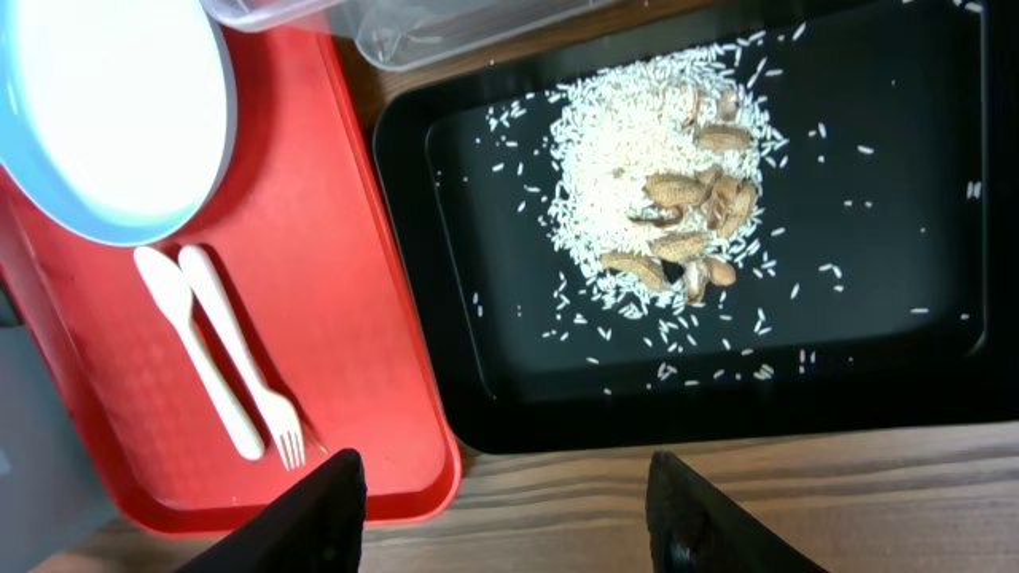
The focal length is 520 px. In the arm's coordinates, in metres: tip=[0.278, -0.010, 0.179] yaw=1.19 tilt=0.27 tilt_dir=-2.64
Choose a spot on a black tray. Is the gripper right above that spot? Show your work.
Black tray: pixel (897, 77)
Spot straight below the gripper: (580, 263)
Error right in the picture ≈ 0.131 m
Error up in the picture ≈ 0.090 m
Picture right, in the arm's axes = (cos(yaw), sin(yaw)) = (cos(1.19), sin(1.19)) = (0.372, 0.928)
Picture up, in the arm's axes = (-sin(yaw), cos(yaw)) = (-0.928, 0.372)
Move = error right × picture right + error up × picture up = 0.131 × (0.372, 0.928) + 0.090 × (-0.928, 0.372) = (-0.035, 0.155) m
Goal = tip + move = (0.278, -0.010) + (-0.035, 0.155) = (0.243, 0.145) m
Length of the move = √((-0.035)² + 0.155²) = 0.159 m
Lined up (within 0.02 m)? 0.159 ≥ 0.02, so no
